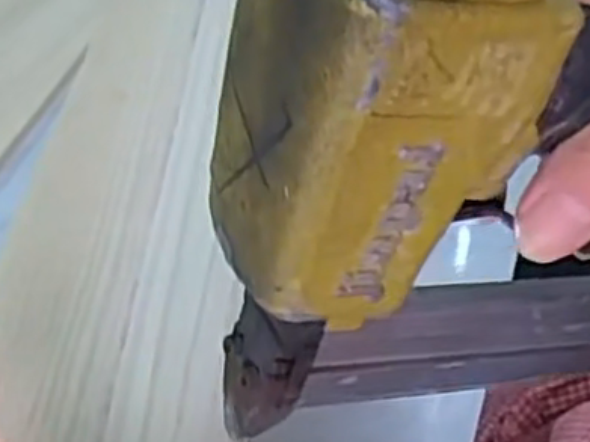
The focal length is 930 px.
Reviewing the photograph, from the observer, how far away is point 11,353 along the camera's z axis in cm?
29.9

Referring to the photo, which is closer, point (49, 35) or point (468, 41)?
point (468, 41)

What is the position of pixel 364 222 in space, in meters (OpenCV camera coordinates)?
(0.015, 0.000, 0.212)

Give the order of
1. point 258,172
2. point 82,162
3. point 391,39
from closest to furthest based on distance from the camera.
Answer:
point 391,39 < point 258,172 < point 82,162

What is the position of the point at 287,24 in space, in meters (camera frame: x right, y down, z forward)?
(-0.002, -0.041, 0.196)

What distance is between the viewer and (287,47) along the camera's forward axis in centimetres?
19.8

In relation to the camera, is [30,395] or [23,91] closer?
[30,395]

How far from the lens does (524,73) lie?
201 mm

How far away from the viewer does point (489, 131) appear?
0.208 metres

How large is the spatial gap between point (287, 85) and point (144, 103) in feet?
0.702

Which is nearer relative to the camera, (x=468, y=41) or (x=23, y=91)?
(x=468, y=41)

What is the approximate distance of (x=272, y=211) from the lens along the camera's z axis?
21.3 centimetres

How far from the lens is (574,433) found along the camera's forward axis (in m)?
0.398

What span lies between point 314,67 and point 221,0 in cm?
28.6

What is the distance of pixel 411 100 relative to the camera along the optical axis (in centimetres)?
19.4

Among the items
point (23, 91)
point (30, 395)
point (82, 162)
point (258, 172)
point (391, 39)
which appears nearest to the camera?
point (391, 39)

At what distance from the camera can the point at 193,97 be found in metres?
0.409

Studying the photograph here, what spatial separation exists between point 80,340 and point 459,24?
0.178 m

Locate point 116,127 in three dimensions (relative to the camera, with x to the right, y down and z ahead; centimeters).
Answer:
(-7.5, -4.0, 39.1)

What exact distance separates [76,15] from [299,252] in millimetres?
360

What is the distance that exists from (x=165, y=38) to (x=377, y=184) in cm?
25.6

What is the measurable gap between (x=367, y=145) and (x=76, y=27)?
36.1cm

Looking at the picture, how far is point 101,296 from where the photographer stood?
0.324m
